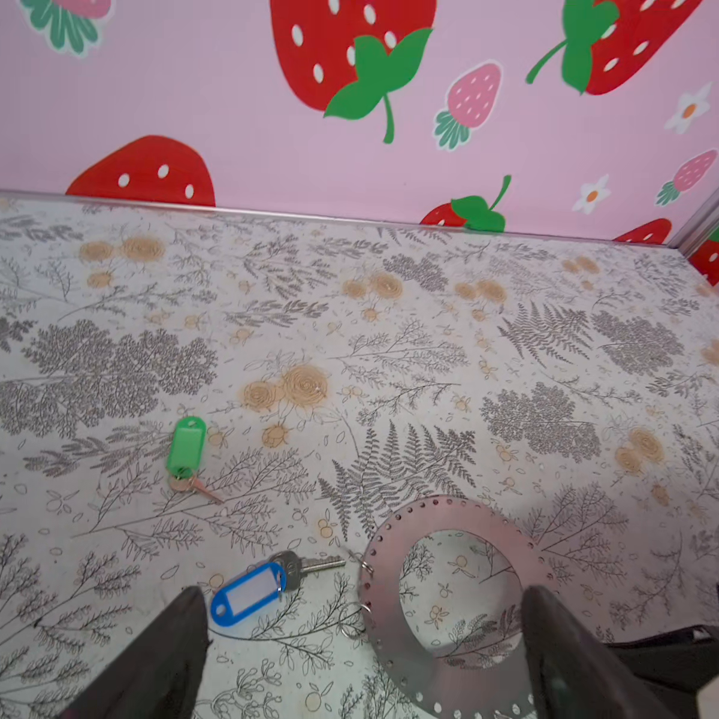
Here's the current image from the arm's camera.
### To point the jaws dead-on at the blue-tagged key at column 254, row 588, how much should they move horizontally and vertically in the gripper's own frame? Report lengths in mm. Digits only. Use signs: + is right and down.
[-71, 144]

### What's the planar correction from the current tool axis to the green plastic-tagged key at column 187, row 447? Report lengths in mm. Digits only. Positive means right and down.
[-133, 93]

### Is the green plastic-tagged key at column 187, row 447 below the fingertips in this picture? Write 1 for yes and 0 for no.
0

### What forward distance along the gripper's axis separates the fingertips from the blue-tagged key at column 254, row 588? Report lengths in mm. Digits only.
117

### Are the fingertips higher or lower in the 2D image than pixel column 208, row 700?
higher

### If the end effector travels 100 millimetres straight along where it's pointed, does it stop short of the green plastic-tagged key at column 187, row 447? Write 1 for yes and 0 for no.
1

